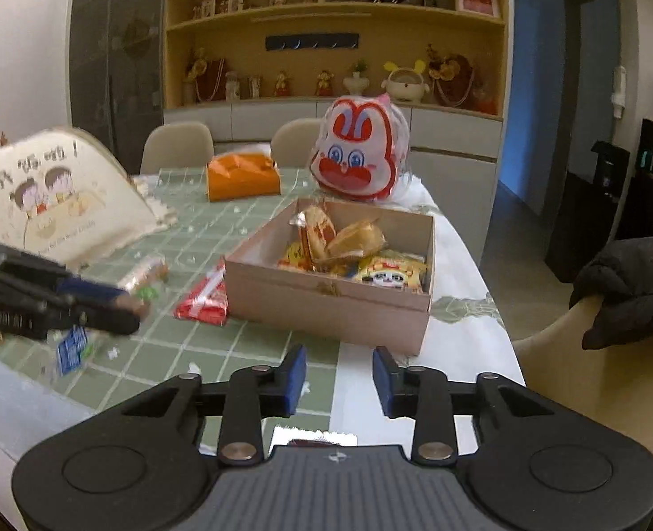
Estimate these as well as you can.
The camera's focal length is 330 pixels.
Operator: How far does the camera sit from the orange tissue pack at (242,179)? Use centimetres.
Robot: 65.7
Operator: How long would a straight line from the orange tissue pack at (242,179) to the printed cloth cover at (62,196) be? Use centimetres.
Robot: 36.4
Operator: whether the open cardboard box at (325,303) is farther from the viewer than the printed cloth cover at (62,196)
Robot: No.
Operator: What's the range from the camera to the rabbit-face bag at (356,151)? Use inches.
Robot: 24.6
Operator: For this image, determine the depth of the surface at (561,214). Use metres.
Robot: 1.871
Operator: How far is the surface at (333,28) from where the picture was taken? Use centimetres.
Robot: 140.1
